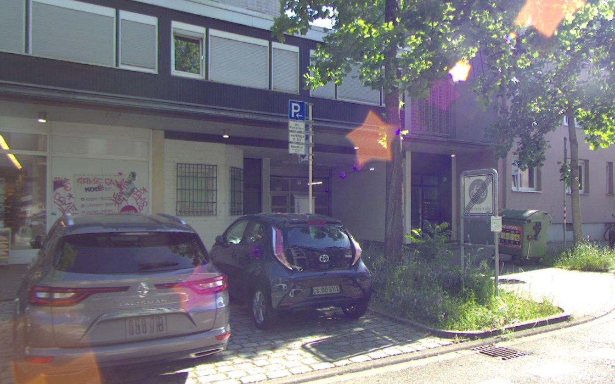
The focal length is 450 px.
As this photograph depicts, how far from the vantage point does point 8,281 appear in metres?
8.36

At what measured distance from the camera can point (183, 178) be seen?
13338 mm

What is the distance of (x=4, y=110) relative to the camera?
10736 mm

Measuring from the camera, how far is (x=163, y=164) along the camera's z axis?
1292 centimetres

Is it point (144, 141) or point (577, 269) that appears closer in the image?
point (577, 269)

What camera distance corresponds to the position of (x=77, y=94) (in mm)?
11849

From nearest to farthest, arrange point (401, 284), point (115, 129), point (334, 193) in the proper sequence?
point (401, 284) < point (115, 129) < point (334, 193)

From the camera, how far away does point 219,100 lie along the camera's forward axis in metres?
13.8

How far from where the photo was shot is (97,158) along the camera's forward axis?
12.1m

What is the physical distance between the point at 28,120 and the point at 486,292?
36.5 ft

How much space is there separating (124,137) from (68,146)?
54.5 inches

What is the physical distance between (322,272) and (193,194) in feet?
27.3

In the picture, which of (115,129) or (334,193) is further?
(334,193)

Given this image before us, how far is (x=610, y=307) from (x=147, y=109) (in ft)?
32.9

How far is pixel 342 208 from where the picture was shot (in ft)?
68.0

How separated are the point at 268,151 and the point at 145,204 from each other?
16.3ft

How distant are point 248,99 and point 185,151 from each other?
259 cm

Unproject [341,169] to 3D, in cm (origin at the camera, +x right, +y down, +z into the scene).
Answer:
(157, -102, 2094)

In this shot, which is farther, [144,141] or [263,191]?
[263,191]

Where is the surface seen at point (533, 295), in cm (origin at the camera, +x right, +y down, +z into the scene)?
(398, 175, 791)

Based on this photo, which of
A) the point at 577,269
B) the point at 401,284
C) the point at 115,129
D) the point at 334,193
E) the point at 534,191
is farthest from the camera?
the point at 334,193

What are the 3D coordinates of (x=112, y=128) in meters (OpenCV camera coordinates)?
(-5.28, -1.64, 12.25)

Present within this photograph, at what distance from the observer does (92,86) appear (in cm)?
1205
